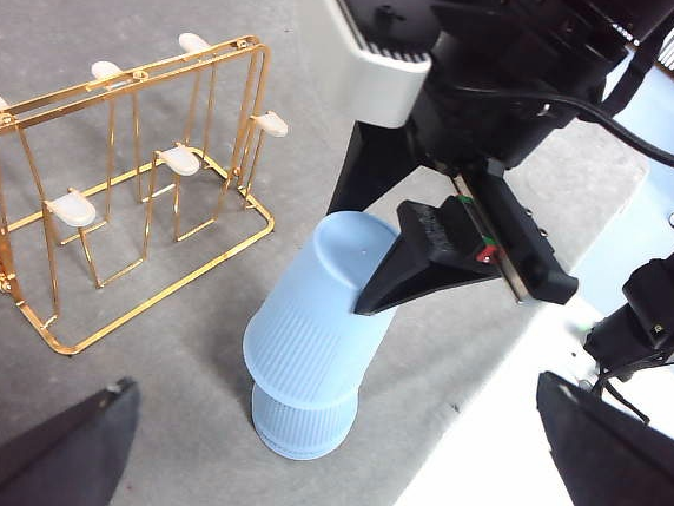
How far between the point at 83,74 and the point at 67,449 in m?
0.593

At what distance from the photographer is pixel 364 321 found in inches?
11.73

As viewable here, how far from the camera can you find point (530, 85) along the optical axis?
22.9cm

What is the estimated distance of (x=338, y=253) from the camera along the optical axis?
0.288 metres

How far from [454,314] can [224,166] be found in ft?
0.955

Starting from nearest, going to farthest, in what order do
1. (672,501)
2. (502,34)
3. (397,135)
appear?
1. (672,501)
2. (502,34)
3. (397,135)

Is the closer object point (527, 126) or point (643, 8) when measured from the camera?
point (643, 8)

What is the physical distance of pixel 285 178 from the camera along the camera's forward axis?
59.8 centimetres

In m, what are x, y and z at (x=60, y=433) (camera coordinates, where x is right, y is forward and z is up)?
(-0.049, 0.095, -0.032)

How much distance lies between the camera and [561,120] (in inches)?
9.69

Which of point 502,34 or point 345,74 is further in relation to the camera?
point 502,34

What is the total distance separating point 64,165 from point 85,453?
48.1cm

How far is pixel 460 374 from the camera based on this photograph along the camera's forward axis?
0.517 metres

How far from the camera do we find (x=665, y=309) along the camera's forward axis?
1.554 ft

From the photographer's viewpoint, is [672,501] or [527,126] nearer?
[672,501]

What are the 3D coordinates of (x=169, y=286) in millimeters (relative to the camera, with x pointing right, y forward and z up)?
(-149, 475, -29)

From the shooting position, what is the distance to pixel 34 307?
428 mm

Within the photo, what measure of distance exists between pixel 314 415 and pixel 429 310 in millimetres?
219

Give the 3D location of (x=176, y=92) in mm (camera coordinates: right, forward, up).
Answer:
(-185, 622, 184)

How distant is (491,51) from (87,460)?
0.660 feet

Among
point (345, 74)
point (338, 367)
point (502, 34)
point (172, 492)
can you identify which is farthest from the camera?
point (172, 492)

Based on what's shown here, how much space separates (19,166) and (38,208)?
0.168ft

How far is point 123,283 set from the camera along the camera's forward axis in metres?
0.463
